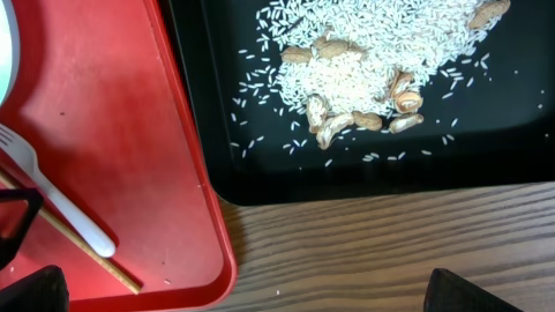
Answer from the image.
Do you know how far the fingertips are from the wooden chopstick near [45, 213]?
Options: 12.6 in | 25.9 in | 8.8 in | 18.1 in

12.6 in

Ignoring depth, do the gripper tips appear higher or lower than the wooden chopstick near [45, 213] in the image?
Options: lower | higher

lower

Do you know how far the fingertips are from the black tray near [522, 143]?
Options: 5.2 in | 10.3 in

10.3 in

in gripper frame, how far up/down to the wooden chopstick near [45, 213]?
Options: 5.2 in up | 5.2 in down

5.2 in down

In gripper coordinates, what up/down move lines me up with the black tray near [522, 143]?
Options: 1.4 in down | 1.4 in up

1.4 in down

